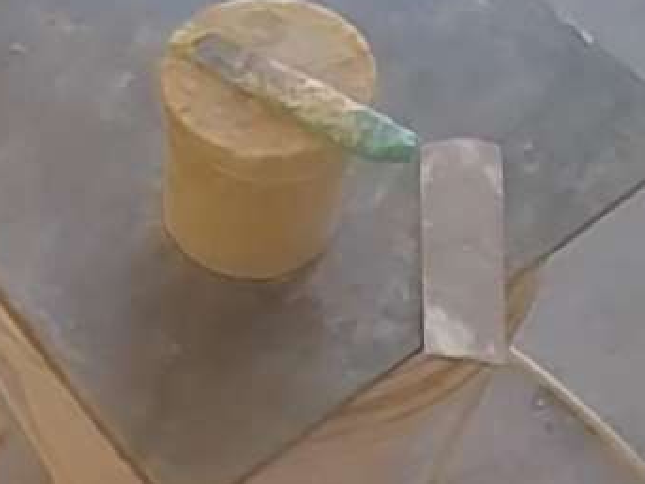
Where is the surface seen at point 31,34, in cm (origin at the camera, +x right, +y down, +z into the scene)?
(-14.4, -10.3, 55.6)

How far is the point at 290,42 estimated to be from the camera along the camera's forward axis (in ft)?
1.488

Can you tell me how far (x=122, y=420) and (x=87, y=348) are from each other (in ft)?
0.115

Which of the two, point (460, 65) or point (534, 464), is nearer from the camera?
point (460, 65)

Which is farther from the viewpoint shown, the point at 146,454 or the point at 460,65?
the point at 460,65

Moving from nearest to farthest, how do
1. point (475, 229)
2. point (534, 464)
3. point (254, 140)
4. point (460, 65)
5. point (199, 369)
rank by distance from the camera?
point (254, 140) → point (199, 369) → point (475, 229) → point (460, 65) → point (534, 464)

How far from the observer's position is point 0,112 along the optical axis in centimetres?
52.8

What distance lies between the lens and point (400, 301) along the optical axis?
50.5 cm

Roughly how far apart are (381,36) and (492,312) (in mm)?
164

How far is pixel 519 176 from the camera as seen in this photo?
550 mm

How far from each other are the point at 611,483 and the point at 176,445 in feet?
1.721

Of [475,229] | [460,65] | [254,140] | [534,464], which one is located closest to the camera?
[254,140]

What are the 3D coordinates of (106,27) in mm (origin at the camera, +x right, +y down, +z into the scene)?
(-109, -109, 569)

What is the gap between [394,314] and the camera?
1.644ft

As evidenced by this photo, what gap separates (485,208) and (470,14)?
0.130 m

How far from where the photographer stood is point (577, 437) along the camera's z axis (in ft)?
2.948

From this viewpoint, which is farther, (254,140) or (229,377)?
(229,377)

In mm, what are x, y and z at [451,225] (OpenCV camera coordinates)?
(59, -7, 523)

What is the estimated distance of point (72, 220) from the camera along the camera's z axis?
503 millimetres

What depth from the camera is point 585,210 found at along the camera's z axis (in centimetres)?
55.0

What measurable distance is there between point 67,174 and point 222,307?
0.099 metres

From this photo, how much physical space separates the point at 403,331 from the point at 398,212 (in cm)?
6.3

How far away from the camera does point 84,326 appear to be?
0.470m
